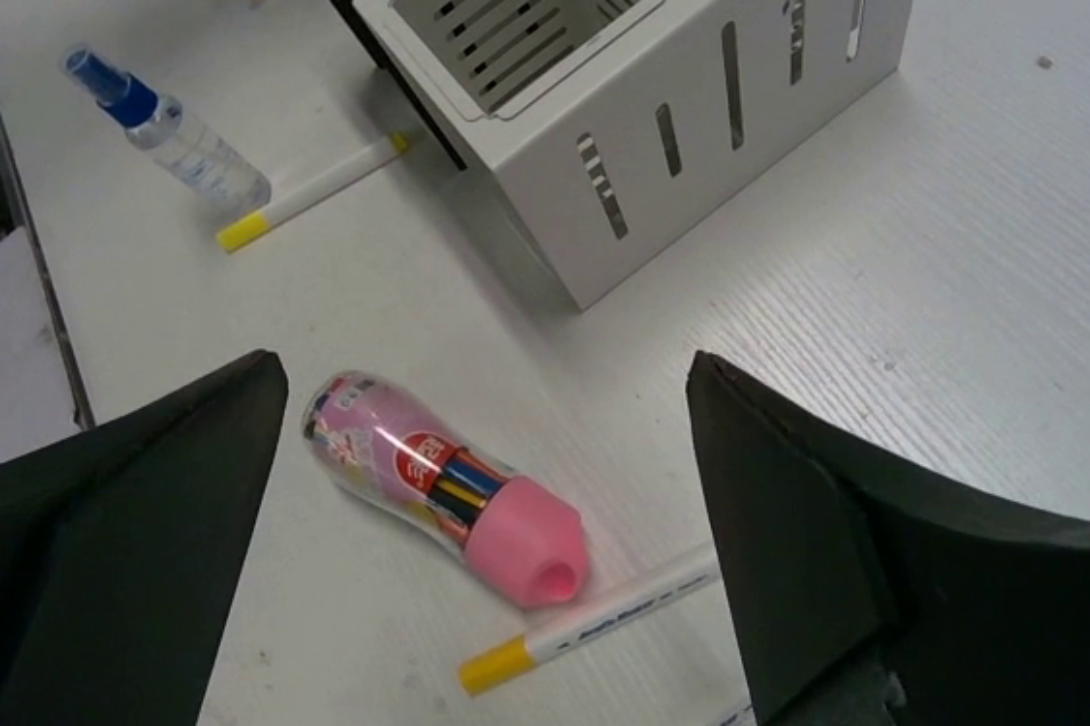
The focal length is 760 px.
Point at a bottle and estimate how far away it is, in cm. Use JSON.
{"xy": [161, 130], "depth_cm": 37.2}
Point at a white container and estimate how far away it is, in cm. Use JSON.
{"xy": [668, 0], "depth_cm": 24.6}
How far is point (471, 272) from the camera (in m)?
0.382
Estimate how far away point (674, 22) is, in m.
0.242
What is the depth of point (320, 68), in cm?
47.6
